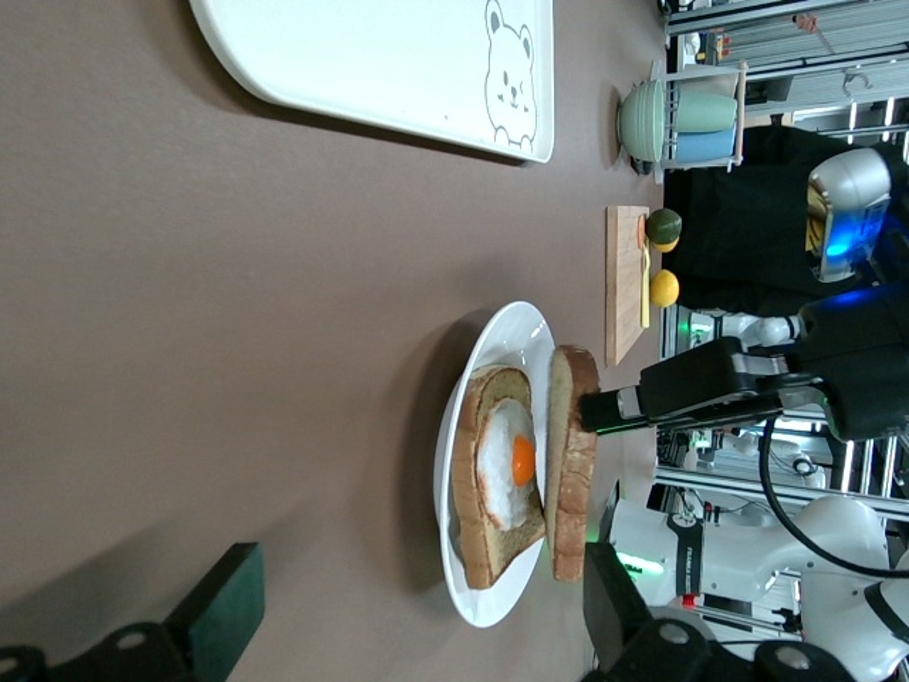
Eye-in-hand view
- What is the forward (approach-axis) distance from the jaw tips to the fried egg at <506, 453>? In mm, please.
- Looking down the gripper's axis, the fingertips are behind the fried egg at <506, 453> by 199 mm.
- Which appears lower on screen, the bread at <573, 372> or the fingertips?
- In the 2D image, the fingertips appear lower than the bread at <573, 372>.
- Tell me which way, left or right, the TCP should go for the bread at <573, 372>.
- The bread at <573, 372> is positioned to the gripper's right.
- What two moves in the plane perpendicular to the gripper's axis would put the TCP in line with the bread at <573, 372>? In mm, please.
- The in-plane displacement from the gripper axis to the bread at <573, 372> amounts to 86 mm right and 27 mm up.
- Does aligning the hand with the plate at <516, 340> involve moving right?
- yes
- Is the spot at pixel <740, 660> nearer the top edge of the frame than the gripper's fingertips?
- No.
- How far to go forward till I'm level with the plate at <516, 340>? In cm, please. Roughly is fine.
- The axial distance from the jaws to the plate at <516, 340> is 24 cm.
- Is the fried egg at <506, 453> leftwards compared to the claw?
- no
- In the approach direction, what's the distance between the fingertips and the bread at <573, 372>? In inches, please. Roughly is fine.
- To be level with the bread at <573, 372>, the gripper must still advance 8 in.
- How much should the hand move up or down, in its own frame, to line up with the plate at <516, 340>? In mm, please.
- In the gripper frame, the vertical correction needed to align with the plate at <516, 340> is 46 mm up.
